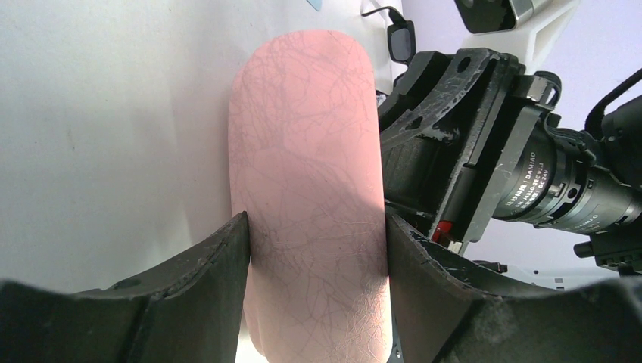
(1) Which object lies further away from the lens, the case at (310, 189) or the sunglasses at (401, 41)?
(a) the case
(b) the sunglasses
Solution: (b) the sunglasses
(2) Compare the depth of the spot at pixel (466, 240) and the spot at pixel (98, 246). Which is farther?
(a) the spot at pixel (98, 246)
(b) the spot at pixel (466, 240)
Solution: (b) the spot at pixel (466, 240)
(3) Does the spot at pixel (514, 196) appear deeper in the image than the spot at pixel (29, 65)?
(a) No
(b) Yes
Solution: (b) Yes
